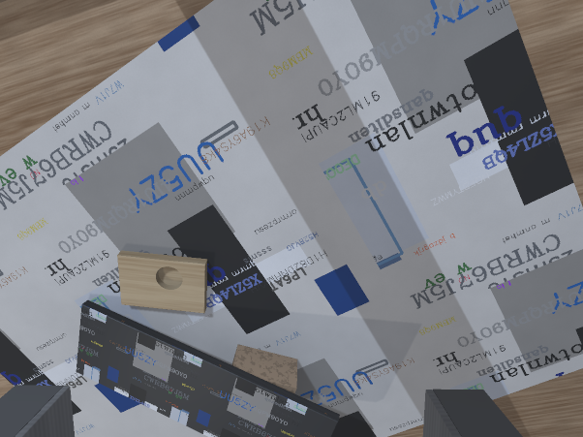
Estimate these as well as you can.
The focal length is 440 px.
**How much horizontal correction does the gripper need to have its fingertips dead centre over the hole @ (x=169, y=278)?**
13 cm

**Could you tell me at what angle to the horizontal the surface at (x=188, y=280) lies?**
0°

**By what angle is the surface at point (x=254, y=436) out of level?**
15°

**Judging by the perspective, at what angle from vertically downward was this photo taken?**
24°

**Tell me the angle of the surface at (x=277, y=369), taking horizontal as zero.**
90°

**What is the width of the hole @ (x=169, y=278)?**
2 cm

